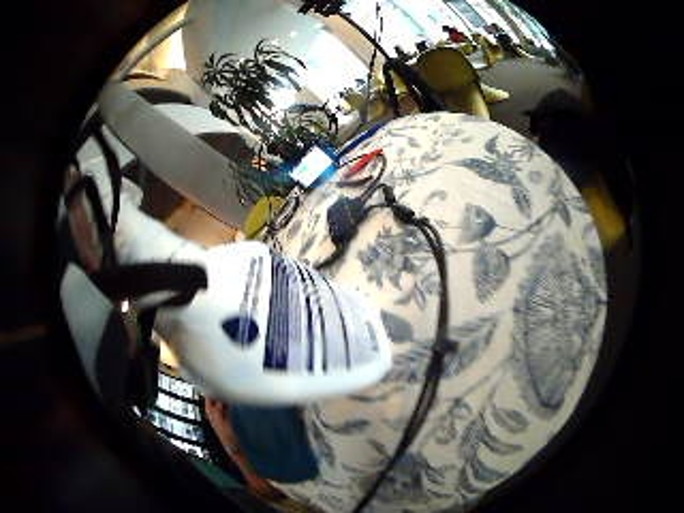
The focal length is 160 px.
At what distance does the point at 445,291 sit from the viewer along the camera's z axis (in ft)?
0.34

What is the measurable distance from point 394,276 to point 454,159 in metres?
0.16

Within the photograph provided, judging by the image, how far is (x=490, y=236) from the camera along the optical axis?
0.334ft

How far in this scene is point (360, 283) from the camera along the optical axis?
0.573ft

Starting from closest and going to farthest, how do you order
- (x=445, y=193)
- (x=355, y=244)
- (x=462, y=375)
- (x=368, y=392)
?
(x=462, y=375) → (x=368, y=392) → (x=445, y=193) → (x=355, y=244)

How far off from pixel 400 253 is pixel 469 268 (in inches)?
2.62

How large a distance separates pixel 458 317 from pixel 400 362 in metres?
0.06

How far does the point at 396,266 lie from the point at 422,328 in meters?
0.06

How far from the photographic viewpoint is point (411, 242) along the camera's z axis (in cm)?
15.4

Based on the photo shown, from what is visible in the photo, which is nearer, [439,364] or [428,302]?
[439,364]

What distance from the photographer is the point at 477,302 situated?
0.09 metres

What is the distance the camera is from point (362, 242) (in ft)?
0.67

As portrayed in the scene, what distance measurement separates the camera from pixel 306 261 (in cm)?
27.7

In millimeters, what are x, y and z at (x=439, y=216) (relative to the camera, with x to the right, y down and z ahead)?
(91, -30, 144)

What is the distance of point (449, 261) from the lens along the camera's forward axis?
11.9 cm

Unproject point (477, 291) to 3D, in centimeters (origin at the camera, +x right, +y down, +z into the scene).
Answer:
(9.4, 3.2, 9.4)

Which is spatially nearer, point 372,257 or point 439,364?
point 439,364

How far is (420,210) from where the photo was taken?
164 millimetres

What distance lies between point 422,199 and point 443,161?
0.221 feet

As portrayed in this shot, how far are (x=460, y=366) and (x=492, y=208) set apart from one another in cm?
12.9

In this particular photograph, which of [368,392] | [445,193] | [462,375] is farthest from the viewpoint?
[445,193]

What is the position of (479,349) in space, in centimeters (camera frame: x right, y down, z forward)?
(8.8, 6.8, 7.4)

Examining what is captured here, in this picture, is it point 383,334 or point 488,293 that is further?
point 383,334
